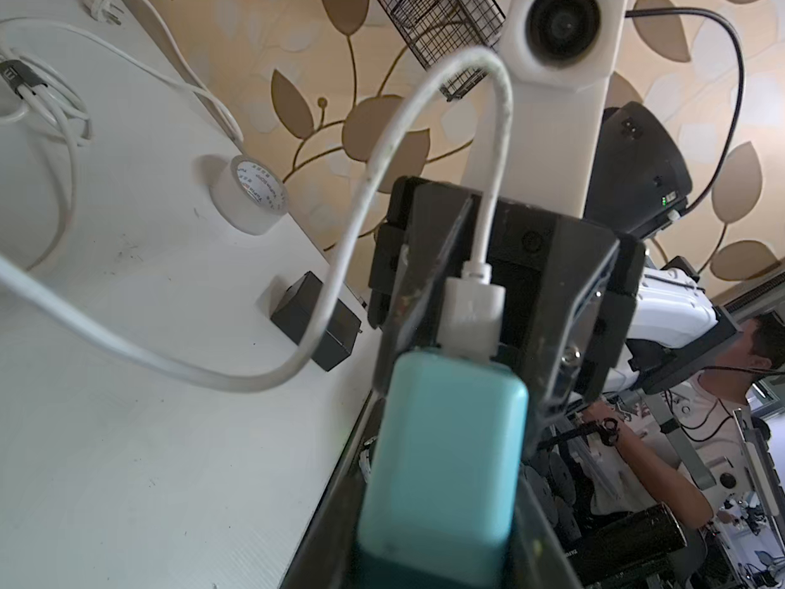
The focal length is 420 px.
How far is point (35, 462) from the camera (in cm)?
27.5
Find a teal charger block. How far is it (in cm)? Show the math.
Location: (433, 525)
Opposite edges: (374, 451), (517, 483)
Apparent size = sqrt((517 - 374)^2 + (483 - 451)^2) = 147 px
Physical size ≈ 2.7 cm
Depth = focal length * physical size / apparent size = 420 * 2.7 / 147 = 7.7 cm
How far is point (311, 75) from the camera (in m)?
0.690
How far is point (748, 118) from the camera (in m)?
0.611
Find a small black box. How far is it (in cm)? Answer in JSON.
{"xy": [290, 316], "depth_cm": 51.7}
